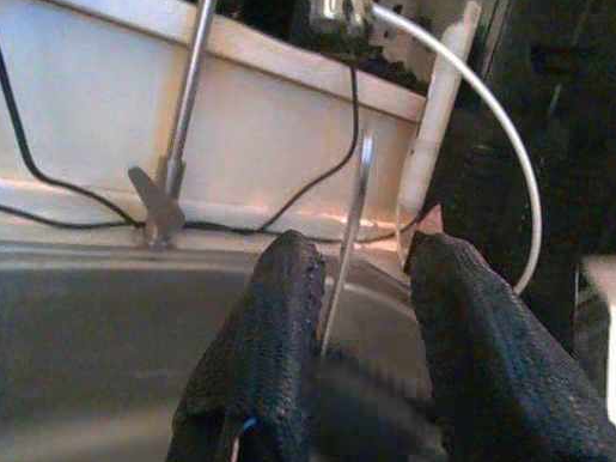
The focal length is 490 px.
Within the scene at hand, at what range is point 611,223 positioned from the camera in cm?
43.2

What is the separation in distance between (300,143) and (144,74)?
21.1 centimetres

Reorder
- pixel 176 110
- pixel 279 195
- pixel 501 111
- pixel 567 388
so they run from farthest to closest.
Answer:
pixel 279 195, pixel 176 110, pixel 501 111, pixel 567 388

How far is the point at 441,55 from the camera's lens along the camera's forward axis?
374 millimetres

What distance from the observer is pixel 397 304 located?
51.8 centimetres

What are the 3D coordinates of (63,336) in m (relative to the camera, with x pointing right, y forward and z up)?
(-0.208, 0.416, -0.091)

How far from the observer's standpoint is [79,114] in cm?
45.9

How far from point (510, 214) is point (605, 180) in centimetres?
10.0

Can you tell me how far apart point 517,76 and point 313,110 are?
0.796 ft

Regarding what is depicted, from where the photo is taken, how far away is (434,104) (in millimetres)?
605

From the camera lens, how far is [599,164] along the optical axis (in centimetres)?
44.3

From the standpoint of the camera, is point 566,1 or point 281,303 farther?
point 566,1

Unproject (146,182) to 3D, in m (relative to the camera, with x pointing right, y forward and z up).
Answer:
(-0.143, 0.430, 0.043)

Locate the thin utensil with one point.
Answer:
(351, 225)

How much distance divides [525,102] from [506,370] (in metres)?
0.515

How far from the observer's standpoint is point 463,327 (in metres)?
0.072

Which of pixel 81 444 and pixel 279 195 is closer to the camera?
pixel 81 444

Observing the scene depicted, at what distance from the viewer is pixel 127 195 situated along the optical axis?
0.506 meters
